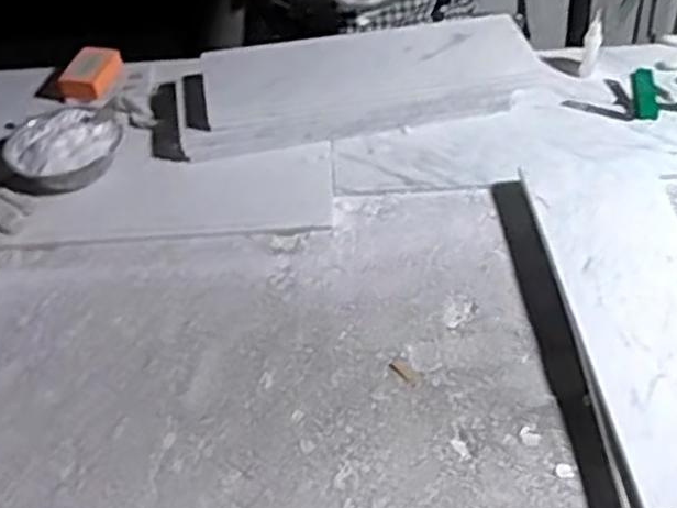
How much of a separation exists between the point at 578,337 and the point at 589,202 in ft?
0.663

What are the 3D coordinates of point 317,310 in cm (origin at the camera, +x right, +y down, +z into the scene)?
(-2.4, 6.4, 86.5)

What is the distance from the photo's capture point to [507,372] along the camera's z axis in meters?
0.793

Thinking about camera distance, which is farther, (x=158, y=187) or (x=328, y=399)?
(x=158, y=187)

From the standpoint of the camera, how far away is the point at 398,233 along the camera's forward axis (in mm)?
944

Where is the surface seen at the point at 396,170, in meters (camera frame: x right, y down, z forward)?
(0.077, -0.110, 1.021)

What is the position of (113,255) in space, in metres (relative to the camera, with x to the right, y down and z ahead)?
(-0.279, 0.002, 0.952)

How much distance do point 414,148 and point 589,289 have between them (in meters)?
0.331

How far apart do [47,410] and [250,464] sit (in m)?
0.228

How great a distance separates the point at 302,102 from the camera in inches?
41.81

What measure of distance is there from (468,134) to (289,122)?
9.61 inches

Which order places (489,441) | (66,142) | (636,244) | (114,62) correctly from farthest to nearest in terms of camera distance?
(114,62), (66,142), (636,244), (489,441)

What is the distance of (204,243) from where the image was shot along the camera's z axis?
0.953m

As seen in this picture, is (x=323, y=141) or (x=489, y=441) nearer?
(x=489, y=441)

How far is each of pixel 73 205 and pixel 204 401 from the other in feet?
1.232

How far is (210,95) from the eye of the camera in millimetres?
1057

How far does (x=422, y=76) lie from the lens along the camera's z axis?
1088 mm

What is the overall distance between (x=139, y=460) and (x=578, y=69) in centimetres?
84.9

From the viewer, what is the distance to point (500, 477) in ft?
2.332

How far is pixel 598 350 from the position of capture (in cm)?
75.9

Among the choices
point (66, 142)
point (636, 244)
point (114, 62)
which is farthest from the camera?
point (114, 62)

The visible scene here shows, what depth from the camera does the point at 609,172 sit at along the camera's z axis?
948 millimetres

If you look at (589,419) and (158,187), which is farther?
(158,187)
